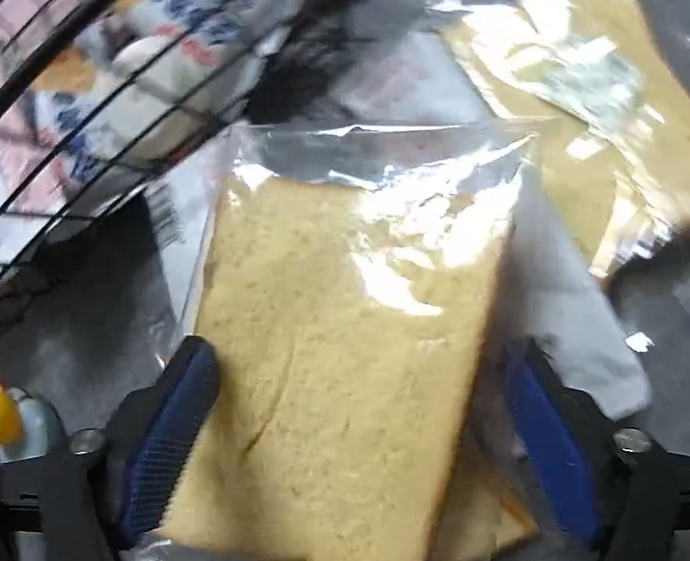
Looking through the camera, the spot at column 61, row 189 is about 6.3in away.
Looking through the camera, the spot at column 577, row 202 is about 5.1in away.
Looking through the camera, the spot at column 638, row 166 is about 4.9in away.
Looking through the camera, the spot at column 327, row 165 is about 5.0in away.
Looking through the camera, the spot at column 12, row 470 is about 2.8in away.
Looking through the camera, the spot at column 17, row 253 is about 5.9in away.
